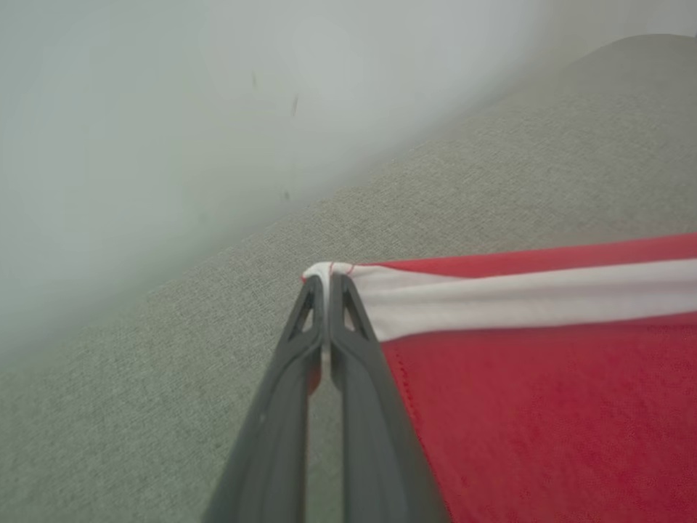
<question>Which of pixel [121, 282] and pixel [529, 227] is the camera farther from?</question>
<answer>pixel [121, 282]</answer>
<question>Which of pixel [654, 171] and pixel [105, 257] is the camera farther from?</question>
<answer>pixel [105, 257]</answer>
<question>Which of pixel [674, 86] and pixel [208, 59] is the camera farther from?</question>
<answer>pixel [674, 86]</answer>
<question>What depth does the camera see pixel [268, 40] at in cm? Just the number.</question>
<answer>29.5</answer>
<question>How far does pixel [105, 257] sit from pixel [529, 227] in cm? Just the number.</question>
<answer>33.9</answer>
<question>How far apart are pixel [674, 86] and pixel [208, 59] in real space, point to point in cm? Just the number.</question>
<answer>44.0</answer>
